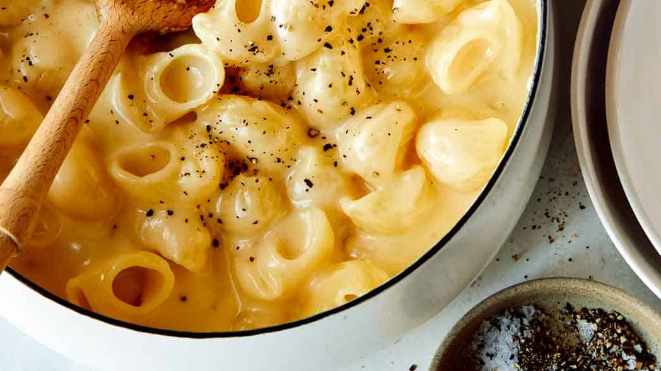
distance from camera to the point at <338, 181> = 21.5 inches
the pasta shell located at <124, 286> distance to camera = 21.4 inches
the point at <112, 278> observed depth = 21.0 inches
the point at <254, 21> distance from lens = 21.3 inches
